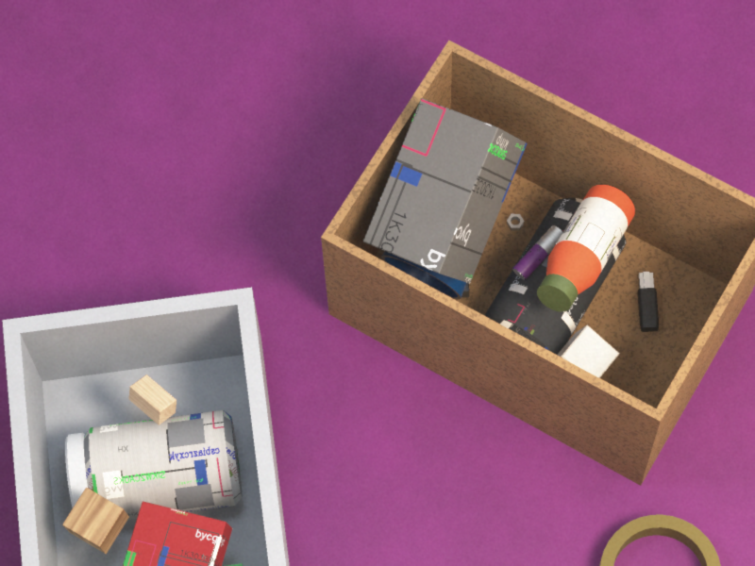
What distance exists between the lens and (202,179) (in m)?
2.038

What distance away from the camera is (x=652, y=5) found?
2.093 m

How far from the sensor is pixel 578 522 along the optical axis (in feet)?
6.297

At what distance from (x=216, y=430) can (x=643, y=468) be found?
345mm

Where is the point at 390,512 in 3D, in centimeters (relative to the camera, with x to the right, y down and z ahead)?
(1.0, 18.9, 192.5)

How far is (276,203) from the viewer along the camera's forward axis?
2.029 metres

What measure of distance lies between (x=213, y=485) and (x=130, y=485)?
0.216 feet

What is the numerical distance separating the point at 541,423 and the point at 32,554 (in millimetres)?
432

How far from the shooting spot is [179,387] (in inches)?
77.36

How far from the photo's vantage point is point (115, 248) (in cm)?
201.6

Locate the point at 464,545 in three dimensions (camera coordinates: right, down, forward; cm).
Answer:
(7.1, 21.5, 191.4)

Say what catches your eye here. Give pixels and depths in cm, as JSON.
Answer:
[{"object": "block", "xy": [152, 399], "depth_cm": 187.4}, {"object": "cube", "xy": [95, 520], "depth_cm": 182.2}]

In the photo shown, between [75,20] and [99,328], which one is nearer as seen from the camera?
[99,328]

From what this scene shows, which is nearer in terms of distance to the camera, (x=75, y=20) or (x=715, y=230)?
(x=715, y=230)

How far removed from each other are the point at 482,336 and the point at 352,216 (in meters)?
0.143

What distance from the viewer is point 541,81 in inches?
81.39

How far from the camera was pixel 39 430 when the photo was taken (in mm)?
1902
